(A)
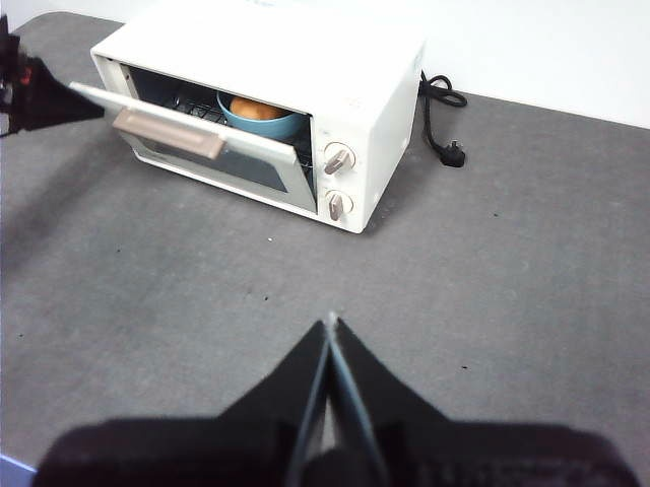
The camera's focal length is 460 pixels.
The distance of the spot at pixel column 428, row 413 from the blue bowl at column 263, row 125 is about 48.4 cm.
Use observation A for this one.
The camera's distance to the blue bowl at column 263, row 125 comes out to 52.7 cm.
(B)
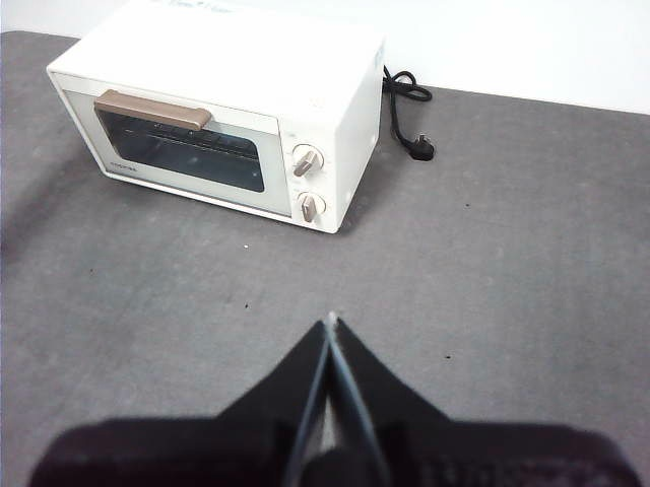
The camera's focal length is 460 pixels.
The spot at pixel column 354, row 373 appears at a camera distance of 9.6 cm.
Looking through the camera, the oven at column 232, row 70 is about 52.0 cm away.
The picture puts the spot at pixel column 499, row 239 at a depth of 62.5 cm.
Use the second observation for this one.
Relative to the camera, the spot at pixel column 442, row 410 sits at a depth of 48.5 cm.
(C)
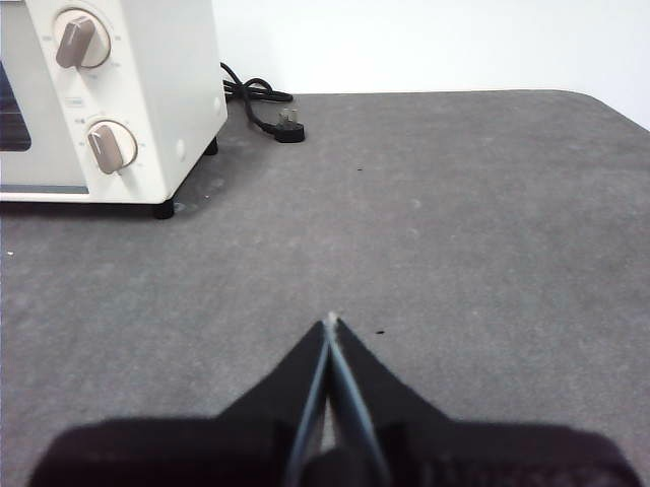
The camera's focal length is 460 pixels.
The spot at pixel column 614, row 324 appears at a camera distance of 29.5 cm.
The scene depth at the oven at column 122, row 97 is 32.4 cm.
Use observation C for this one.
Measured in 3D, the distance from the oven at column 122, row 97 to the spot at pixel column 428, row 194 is 27.5 cm.
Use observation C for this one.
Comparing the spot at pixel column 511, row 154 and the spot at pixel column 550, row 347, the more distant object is the spot at pixel column 511, row 154.
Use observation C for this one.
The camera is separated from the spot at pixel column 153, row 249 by 36.6 cm.
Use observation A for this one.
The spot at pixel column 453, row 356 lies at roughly 52.5 cm from the camera.
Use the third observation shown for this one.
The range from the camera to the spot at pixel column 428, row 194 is 44.5 cm.
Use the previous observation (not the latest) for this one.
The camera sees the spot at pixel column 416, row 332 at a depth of 54.1 cm.
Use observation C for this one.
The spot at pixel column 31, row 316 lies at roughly 30.2 cm from the camera.
